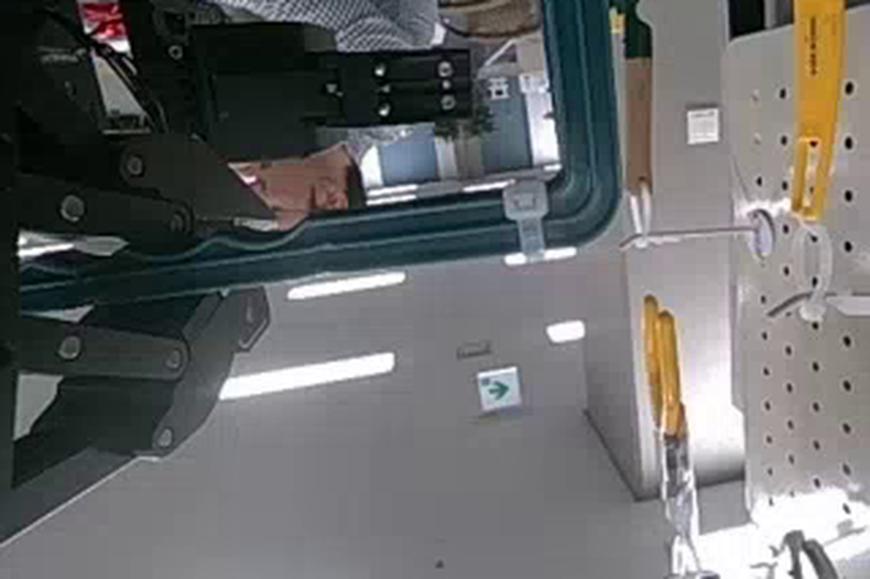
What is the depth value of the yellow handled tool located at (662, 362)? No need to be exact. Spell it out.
forty centimetres
